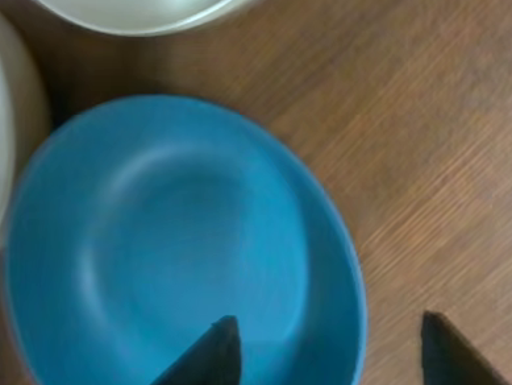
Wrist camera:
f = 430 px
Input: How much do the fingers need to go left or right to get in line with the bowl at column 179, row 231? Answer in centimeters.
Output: left: 8 cm
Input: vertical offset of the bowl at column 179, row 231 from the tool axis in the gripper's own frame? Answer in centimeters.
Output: down: 6 cm
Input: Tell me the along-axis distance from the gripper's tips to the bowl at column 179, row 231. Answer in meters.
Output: 0.15 m
